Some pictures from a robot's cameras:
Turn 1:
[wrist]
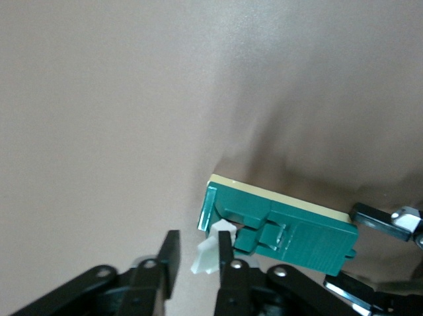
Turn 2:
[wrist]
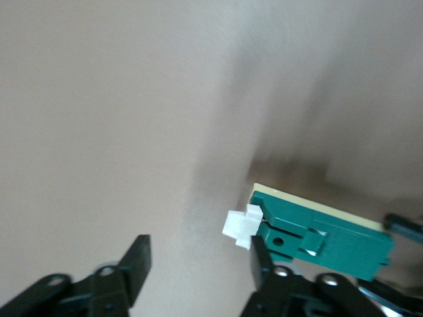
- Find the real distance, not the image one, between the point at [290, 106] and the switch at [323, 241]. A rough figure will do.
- That's roughly 11 cm.
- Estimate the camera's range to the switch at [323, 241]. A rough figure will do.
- It's roughly 21 cm from the lens.
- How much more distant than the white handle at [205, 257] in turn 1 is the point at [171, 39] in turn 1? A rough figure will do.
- 3 cm behind.
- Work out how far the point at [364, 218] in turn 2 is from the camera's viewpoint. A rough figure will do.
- The depth is 22 cm.
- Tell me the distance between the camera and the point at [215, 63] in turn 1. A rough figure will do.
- It's about 19 cm away.
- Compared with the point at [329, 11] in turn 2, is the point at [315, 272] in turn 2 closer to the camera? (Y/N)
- N
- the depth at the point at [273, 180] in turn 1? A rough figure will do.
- Somewhere near 21 cm.
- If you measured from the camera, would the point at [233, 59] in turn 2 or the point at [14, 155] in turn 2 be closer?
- The point at [233, 59] in turn 2 is nearer.
